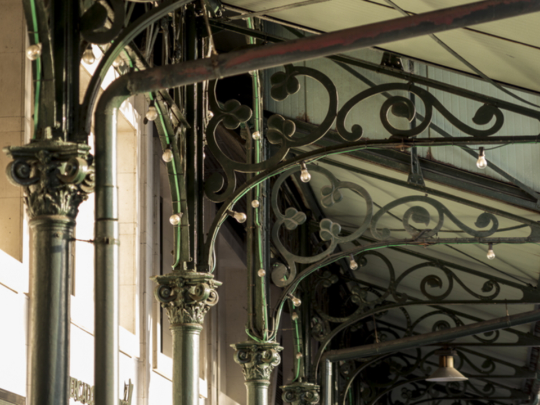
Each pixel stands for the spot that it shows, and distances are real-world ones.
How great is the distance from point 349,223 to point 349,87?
13.4 ft

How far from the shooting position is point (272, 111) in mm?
9938

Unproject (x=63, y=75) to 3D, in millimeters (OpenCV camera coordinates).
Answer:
(-964, -593, 4112)

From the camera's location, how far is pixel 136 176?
31.2ft

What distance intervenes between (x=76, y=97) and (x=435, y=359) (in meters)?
18.1

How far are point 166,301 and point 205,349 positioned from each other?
7.36 meters

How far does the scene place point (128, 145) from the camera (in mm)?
9503

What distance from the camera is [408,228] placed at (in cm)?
896

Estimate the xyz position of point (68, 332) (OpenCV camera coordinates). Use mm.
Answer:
(-885, 573, 3870)

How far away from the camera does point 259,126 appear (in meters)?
8.34

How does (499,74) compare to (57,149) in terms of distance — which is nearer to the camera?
(57,149)

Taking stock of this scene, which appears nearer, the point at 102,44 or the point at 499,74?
the point at 102,44

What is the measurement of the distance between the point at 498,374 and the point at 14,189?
16.6m

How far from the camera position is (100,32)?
166 inches

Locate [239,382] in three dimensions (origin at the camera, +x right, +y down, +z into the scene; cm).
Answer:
(-52, 309, 1510)

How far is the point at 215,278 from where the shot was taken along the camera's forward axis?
14960 mm

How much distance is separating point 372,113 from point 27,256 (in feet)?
14.0

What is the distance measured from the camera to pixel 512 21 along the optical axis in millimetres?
6394

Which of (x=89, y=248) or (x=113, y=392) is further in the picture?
(x=89, y=248)

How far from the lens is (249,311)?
323 inches

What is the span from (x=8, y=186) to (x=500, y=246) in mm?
6736

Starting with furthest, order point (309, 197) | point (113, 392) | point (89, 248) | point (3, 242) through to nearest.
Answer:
point (309, 197) → point (89, 248) → point (3, 242) → point (113, 392)

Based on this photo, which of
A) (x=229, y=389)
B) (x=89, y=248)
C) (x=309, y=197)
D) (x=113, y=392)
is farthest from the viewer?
(x=229, y=389)
